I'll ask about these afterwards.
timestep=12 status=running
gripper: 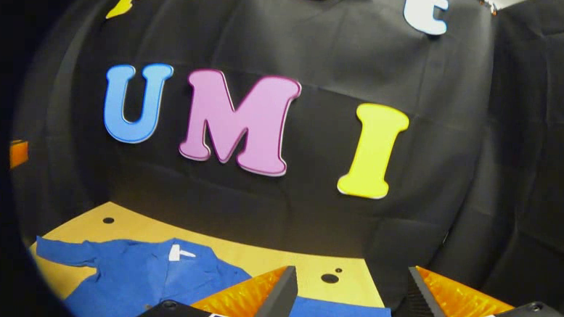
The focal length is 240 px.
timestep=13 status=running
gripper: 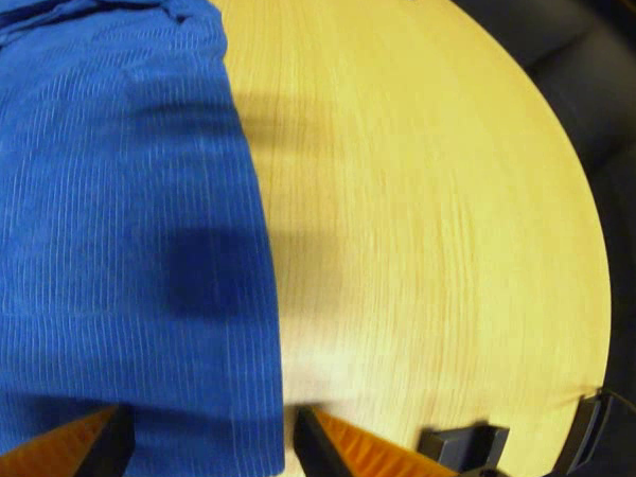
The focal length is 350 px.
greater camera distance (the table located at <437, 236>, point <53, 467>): The table located at <437, 236>
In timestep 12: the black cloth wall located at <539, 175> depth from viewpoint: 37.9 cm
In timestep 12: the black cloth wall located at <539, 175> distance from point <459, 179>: 31.2 cm
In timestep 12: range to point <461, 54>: 60.7 cm
